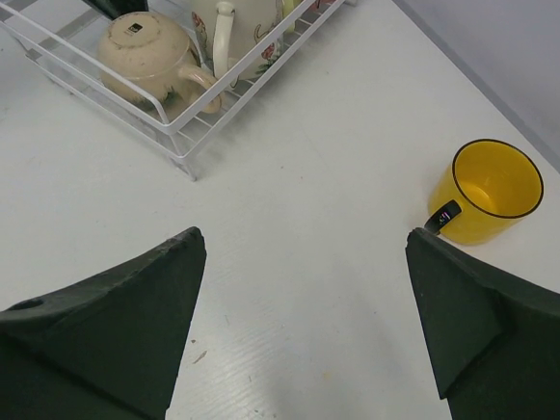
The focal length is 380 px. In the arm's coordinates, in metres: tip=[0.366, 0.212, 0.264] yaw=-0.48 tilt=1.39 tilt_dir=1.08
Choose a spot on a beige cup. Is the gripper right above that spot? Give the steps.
Beige cup: at (145, 46)
Spot straight below the gripper: (297, 331)
Gap right in the picture ≈ -0.151 m
Gap up in the picture ≈ 0.235 m
Picture right, in the arm's axes = (cos(yaw), sin(yaw)) = (cos(-0.48), sin(-0.48)) = (0.887, -0.462)
Picture up, in the arm's axes = (-sin(yaw), cos(yaw)) = (0.462, 0.887)
Move = gap right × picture right + gap up × picture up = -0.151 × (0.887, -0.462) + 0.235 × (0.462, 0.887) = (-0.025, 0.278) m
Target = tip + move = (0.366, 0.212) + (-0.025, 0.278) = (0.341, 0.490) m
Distance to move = √((-0.025)² + 0.278²) = 0.279 m
Lined up (within 0.02 m)? 0.279 ≥ 0.02, so no
